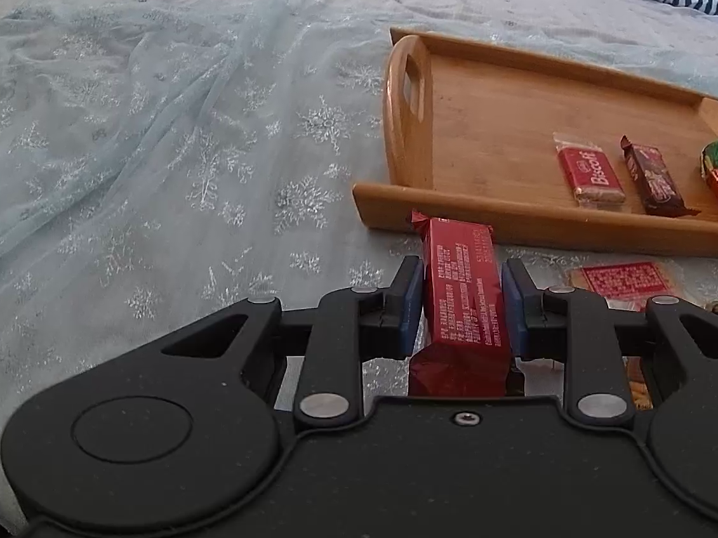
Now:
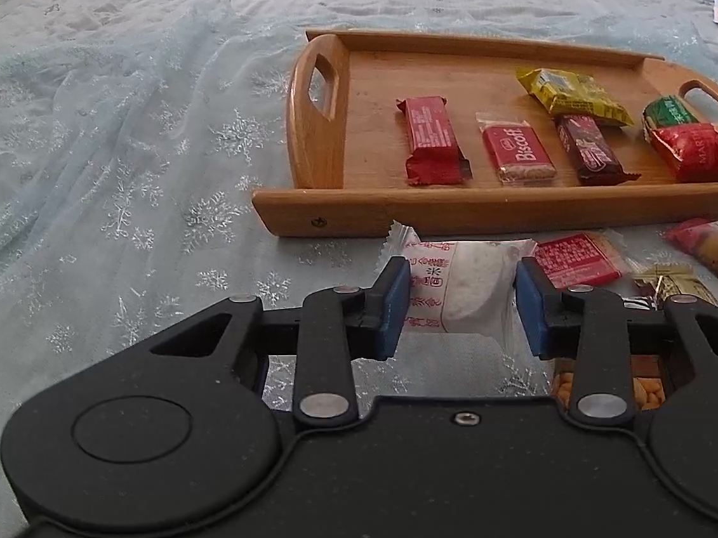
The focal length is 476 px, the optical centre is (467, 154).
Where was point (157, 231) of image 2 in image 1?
[247, 207]
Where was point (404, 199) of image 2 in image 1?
[492, 207]
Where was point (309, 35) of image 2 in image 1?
[394, 33]
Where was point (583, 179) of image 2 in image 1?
[650, 208]
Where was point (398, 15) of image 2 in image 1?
[474, 23]
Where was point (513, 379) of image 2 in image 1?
hidden
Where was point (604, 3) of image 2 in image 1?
[663, 34]
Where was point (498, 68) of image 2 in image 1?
[570, 90]
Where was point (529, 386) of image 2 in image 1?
hidden
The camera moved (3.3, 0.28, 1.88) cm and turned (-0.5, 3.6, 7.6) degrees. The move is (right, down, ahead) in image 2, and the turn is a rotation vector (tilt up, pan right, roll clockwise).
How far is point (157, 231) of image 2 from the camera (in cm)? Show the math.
Same point in image 1: (247, 207)
Lens distortion: too large to triangulate
Estimated depth ~ 20.2 cm
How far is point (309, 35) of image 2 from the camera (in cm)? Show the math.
Same point in image 1: (394, 33)
Lens distortion: too large to triangulate
Estimated depth ~ 41.0 cm
